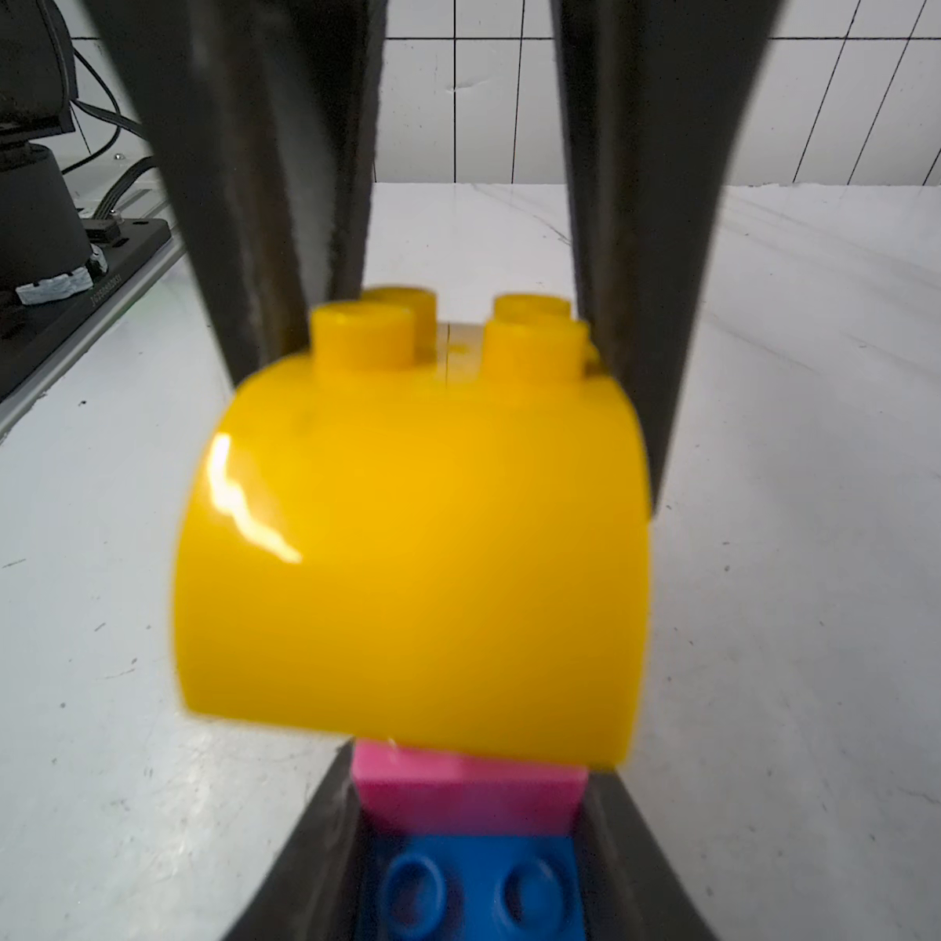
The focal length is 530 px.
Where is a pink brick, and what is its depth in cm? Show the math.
Position in the image: (427, 792)
Opposite edges: (353, 783), (576, 811)
Size in the image = sqrt((576 - 353)^2 + (811 - 783)^2) = 225 px
True size ≈ 3.0 cm
Distance from the camera = focal length * true size / size in the image = 530 * 3.0 / 225 = 7.1 cm
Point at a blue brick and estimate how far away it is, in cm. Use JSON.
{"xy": [443, 887], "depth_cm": 7.1}
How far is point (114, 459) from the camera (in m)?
0.202
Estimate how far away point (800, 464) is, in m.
0.205
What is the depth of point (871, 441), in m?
0.216
